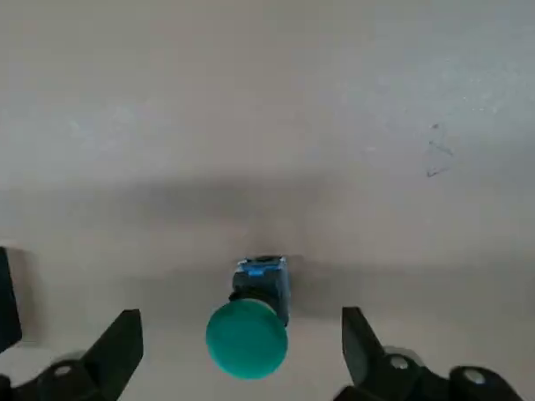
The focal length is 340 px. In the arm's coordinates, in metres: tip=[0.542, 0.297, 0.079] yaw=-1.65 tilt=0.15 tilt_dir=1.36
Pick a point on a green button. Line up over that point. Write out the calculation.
Green button: pixel (246, 334)
Going straight down, the gripper lands at: (248, 304)
Offset right in the picture: about 0.001 m
Offset up in the picture: about -0.012 m
Picture right, in the arm's axes = (cos(yaw), sin(yaw)) = (cos(-1.65), sin(-1.65)) = (-0.079, -0.997)
Picture up, in the arm's axes = (-sin(yaw), cos(yaw)) = (0.997, -0.079)
Move = offset right * picture right + offset up * picture up = 0.001 * (-0.079, -0.997) + (-0.012) * (0.997, -0.079) = (-0.012, 0.000) m
Goal = tip + move = (0.542, 0.297) + (-0.012, 0.000) = (0.530, 0.297) m
Length of the move = sqrt((-0.012)^2 + 0.000^2) = 0.012 m
Already lined up (within 0.02 m)? 0.012 < 0.02, so yes
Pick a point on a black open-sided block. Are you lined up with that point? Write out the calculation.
Black open-sided block: pixel (1, 330)
Going straight down, the gripper lands at: (248, 304)
Offset right in the picture: about -0.197 m
Offset up in the picture: about -0.056 m
Picture right, in the arm's axes = (cos(yaw), sin(yaw)) = (cos(-1.65), sin(-1.65)) = (-0.079, -0.997)
Picture up, in the arm's axes = (-sin(yaw), cos(yaw)) = (0.997, -0.079)
Move = offset right * picture right + offset up * picture up = -0.197 * (-0.079, -0.997) + (-0.056) * (0.997, -0.079) = (-0.040, 0.201) m
Goal = tip + move = (0.542, 0.297) + (-0.040, 0.201) = (0.502, 0.498) m
Length of the move = sqrt((-0.040)^2 + 0.201^2) = 0.205 m
Lined up (within 0.02 m)? 0.205 >= 0.02, so no
